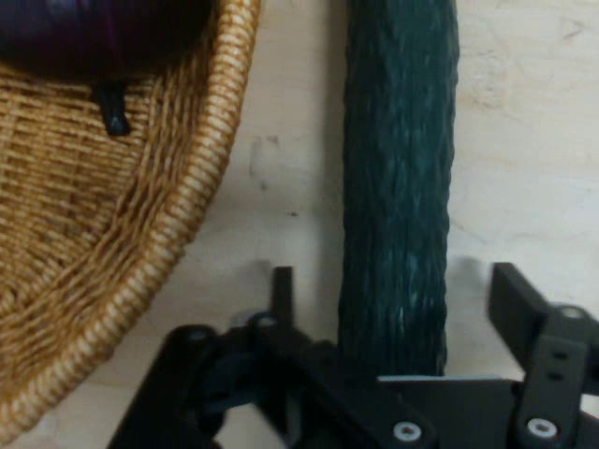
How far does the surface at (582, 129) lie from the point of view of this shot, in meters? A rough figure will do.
Estimated at 0.22 m.
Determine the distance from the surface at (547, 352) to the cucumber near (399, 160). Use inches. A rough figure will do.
~3 in
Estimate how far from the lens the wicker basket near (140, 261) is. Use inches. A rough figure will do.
Close to 5 in.
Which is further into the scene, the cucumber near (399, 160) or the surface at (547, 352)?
The cucumber near (399, 160) sits farther back.
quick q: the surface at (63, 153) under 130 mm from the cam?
no
